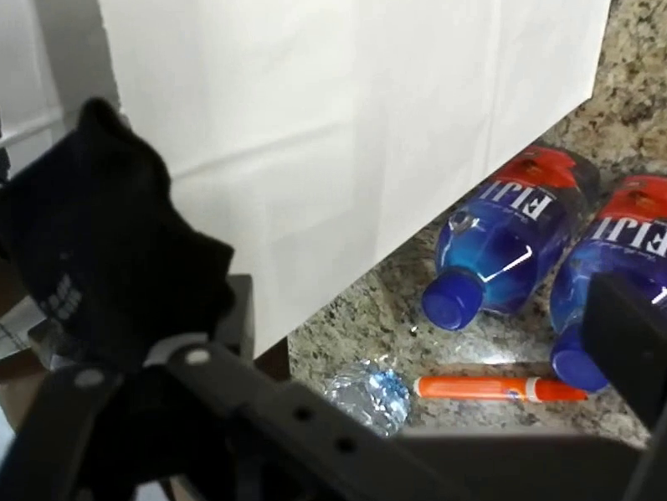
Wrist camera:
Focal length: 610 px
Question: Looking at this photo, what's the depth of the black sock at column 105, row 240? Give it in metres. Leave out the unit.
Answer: 0.141

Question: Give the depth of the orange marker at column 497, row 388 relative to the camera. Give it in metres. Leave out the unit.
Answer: 0.425

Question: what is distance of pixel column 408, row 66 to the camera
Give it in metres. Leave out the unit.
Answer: 0.237

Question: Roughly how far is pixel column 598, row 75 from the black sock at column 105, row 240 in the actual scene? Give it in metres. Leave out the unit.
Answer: 0.374

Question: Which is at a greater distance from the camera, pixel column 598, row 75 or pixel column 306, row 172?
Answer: pixel column 598, row 75

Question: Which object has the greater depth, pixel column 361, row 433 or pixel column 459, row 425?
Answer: pixel column 459, row 425

